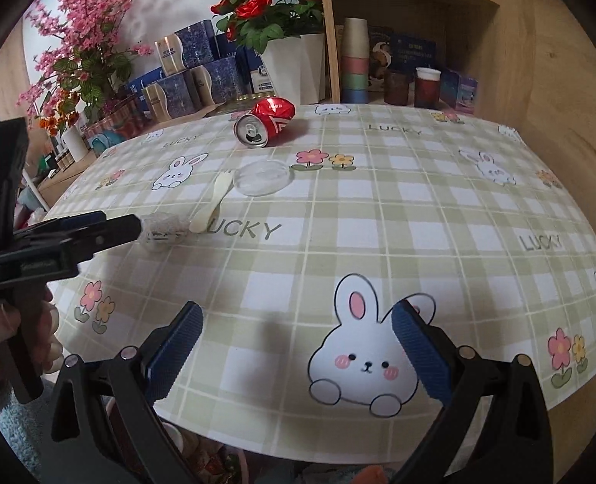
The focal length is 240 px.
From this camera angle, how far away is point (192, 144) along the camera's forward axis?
1.271 ft

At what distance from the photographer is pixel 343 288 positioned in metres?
0.164

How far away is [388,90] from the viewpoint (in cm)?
48.4

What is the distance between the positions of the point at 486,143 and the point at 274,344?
467 mm

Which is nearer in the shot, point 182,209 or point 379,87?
point 182,209

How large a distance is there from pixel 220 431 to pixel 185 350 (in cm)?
7.3

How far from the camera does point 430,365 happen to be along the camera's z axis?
67 mm

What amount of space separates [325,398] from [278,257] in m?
0.112

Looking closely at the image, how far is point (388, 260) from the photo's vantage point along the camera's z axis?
17.5 cm

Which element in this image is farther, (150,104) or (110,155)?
(150,104)

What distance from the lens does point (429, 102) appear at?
44.9cm

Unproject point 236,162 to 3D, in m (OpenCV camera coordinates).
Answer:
(-0.084, -0.109, 0.306)

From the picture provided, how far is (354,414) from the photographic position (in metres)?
0.107

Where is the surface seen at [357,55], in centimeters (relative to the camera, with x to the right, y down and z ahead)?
(13.4, -42.4, 40.1)

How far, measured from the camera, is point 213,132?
1.343 ft

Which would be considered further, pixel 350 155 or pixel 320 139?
pixel 320 139

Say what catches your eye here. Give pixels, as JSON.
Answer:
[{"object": "bin", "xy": [221, 468]}]

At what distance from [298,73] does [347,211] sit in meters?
0.429
